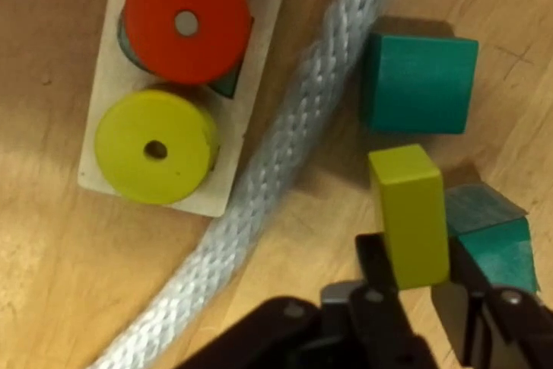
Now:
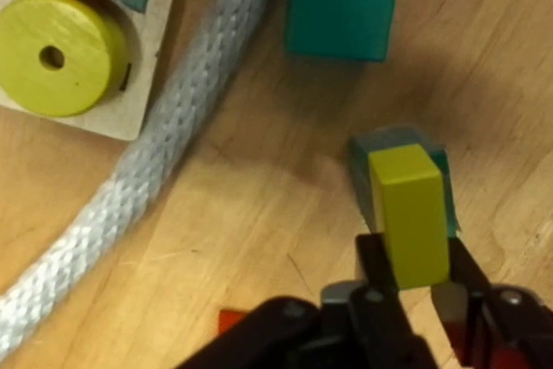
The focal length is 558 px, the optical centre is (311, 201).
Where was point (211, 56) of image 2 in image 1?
[295, 135]
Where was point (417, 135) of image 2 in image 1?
[493, 198]
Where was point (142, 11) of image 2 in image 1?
[231, 96]
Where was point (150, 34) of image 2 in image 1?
[237, 117]
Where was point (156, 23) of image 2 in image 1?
[243, 106]
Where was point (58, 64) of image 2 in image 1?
[161, 155]
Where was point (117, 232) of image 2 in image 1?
[203, 302]
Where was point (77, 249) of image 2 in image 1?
[165, 321]
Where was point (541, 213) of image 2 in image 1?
out of view
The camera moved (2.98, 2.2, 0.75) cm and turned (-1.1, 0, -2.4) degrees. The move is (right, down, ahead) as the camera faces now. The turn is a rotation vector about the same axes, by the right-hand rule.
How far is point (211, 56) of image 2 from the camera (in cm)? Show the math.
Same point in image 1: (295, 135)
Lens distortion: small
With the camera's turn undone = (295, 135) rotated by (1.1, 0, 2.4) degrees = (298, 123)
Parallax in x = 298 - 211 = 87 px
Pixels from centre = 298 - 311 = -13 px
Depth = (focal length * move right - pixels from centre * move ahead) / parallax = (558 * 2.98 - (-13) * 0.75) / 87 = (1662.84 - (-9.75)) / 87 = 1672.59 / 87 = 19.2 cm
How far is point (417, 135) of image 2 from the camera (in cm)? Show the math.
Same point in image 1: (493, 198)
Lens distortion: small
With the camera's turn undone = (493, 198) rotated by (1.1, 0, 2.4) degrees = (493, 195)
Parallax in x = 493 - 417 = 76 px
Pixels from centre = 493 - 311 = 182 px
Depth = (focal length * move right - pixels from centre * move ahead) / parallax = (558 * 2.98 - 182 * 0.75) / 76 = (1662.84 - 136.5) / 76 = 1526.34 / 76 = 20.1 cm
